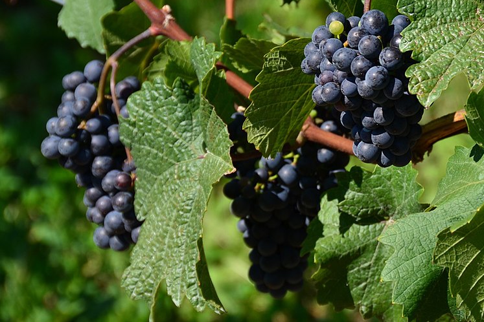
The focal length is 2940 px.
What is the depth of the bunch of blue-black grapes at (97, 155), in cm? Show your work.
Edges: (98, 59), (101, 248)
True size ≈ 11.7 cm
Size in pixels = √((101 - 98)² + (248 - 59)²) = 189 px
Depth = focal length × true size / size in pixels = 2940 × 11.7 / 189 = 182.0 cm
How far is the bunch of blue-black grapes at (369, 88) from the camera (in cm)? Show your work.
Edges: (369, 10), (369, 163)
True size ≈ 8.9 cm
Size in pixels = 163 - 10 = 153 px
Depth = focal length × true size / size in pixels = 2940 × 8.9 / 153 = 171.0 cm
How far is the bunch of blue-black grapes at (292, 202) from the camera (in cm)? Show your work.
Edges: (316, 110), (298, 290)
True size ≈ 11.3 cm
Size in pixels = √((316 - 298)² + (290 - 110)²) = 181 px
Depth = focal length × true size / size in pixels = 2940 × 11.3 / 181 = 183.5 cm
